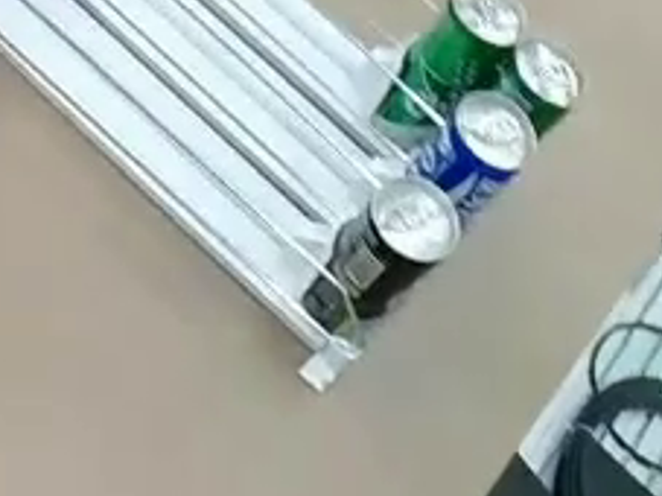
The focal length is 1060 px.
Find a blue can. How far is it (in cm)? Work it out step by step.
Location: (485, 141)
Edges: (448, 118), (508, 182)
Size in pixels = sqrt((508 - 448)^2 + (182 - 118)^2) = 88 px
Actual size ≈ 4.9 cm
Distance = focal length * actual size / size in pixels = 1060 * 4.9 / 88 = 59.0 cm
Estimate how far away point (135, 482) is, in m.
0.577
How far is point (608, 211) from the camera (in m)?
0.802
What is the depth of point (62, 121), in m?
0.651
